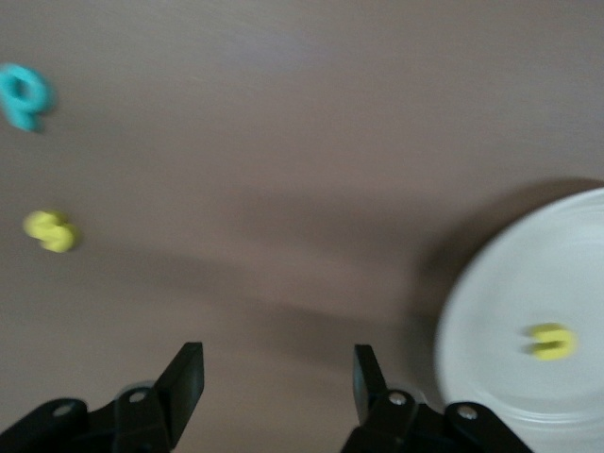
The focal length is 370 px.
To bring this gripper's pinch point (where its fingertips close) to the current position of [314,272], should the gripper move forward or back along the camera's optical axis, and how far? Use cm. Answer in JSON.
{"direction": "forward", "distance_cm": 7.6}

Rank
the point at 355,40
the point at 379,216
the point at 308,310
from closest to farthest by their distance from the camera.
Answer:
1. the point at 355,40
2. the point at 379,216
3. the point at 308,310

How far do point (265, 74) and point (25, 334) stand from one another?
24.6 cm

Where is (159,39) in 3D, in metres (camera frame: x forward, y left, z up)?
(0.201, 0.081, 0.105)

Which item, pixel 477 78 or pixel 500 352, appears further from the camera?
pixel 500 352

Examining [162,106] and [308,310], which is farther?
[308,310]

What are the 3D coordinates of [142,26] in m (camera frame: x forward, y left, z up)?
(0.199, 0.089, 0.111)

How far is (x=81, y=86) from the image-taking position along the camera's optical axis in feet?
0.685

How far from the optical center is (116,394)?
27.2 centimetres

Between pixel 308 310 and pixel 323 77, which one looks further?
pixel 308 310

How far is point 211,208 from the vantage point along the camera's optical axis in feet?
0.750

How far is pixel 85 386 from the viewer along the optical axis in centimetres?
27.0

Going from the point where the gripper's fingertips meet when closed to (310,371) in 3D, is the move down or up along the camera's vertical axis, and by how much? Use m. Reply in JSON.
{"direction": "down", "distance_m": 0.043}

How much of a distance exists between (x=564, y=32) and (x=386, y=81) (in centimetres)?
9.8

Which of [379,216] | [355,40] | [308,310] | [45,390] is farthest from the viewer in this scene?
[45,390]

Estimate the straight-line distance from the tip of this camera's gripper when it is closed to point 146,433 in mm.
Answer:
78

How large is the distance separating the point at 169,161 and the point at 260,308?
0.111m

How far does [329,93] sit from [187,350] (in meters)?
0.153

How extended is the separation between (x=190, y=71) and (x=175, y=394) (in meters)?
0.169

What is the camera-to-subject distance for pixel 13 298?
0.250 meters

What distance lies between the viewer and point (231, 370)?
0.863 feet

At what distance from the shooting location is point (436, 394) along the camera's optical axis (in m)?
0.266

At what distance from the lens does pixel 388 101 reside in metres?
0.208

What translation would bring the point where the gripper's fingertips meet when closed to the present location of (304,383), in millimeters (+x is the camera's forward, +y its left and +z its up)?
(101, -11, -54)

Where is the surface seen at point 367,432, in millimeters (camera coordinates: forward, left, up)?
(91, -16, -52)

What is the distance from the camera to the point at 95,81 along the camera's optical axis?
0.682 feet
